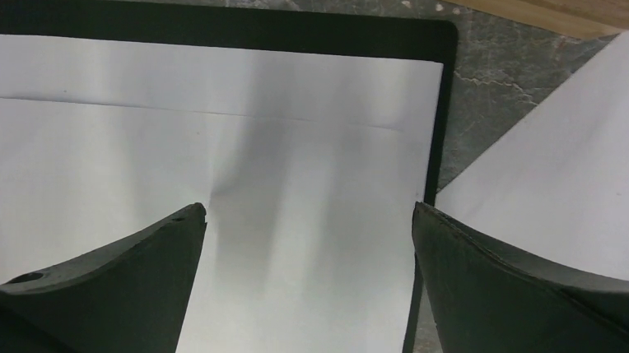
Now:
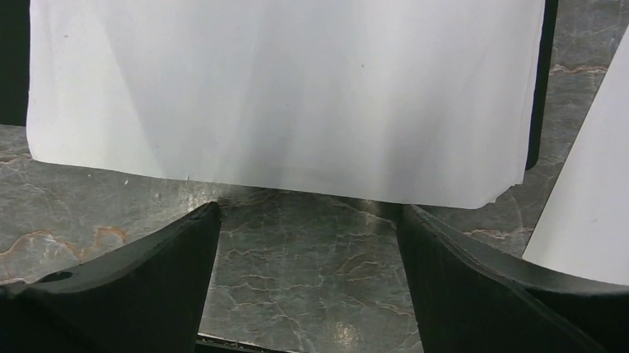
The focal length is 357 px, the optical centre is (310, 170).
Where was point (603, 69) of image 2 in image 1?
out of view
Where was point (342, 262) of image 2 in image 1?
out of view
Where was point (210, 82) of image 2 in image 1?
out of view
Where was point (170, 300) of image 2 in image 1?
on the gripper
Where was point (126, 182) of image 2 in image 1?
out of view
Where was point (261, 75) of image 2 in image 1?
out of view
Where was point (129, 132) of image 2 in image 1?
out of view
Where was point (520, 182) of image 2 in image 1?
out of view
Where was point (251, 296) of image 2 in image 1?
out of view
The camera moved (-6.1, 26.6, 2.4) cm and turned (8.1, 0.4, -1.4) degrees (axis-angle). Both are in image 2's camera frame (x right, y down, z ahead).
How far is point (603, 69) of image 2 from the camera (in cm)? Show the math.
Match in image 1: out of view, so can't triangulate
Depth by eye ≈ 14.7 cm
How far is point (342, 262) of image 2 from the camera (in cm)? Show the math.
Match in image 1: out of view, so can't triangulate
Depth by eye ≈ 15.5 cm
